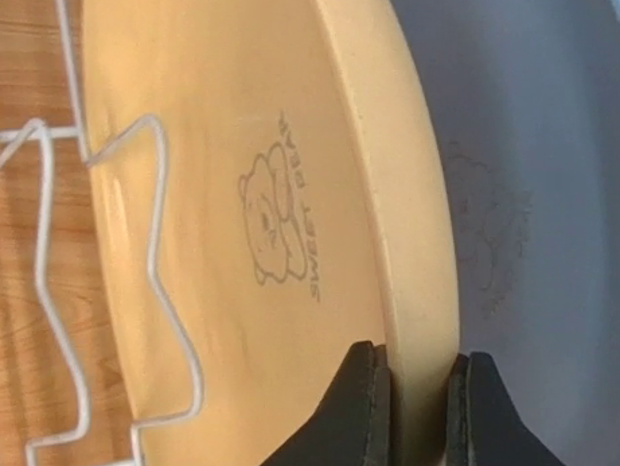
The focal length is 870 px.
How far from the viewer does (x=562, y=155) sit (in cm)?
17.3

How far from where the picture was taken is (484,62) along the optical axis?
18.9cm

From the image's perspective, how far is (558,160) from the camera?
6.83 inches

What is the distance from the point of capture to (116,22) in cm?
24.0

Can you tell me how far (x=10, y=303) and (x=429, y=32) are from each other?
0.588 ft

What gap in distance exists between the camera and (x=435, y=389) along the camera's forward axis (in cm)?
12.1

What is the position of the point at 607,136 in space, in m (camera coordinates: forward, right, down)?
(0.161, 0.057, -0.018)

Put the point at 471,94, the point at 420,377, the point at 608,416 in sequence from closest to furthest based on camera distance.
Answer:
the point at 420,377, the point at 608,416, the point at 471,94

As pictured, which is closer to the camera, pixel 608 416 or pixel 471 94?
pixel 608 416

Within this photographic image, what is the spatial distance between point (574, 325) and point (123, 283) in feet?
0.513

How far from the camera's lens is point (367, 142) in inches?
4.77

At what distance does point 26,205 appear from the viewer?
1.028ft

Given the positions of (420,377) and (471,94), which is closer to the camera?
(420,377)

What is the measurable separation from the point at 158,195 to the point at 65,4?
0.390ft

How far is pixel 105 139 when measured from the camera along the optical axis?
0.868 ft

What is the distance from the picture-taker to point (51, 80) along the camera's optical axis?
0.323 metres

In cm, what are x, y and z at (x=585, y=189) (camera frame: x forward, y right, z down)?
(16.7, 5.5, -0.9)

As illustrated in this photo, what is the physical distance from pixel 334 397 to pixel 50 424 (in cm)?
21.5

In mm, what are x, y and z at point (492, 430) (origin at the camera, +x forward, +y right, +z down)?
(99, 22, 23)

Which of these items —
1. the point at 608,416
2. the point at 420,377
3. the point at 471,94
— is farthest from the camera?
the point at 471,94

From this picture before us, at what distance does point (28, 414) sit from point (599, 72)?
8.80 inches

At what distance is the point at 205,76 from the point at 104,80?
5.5 centimetres
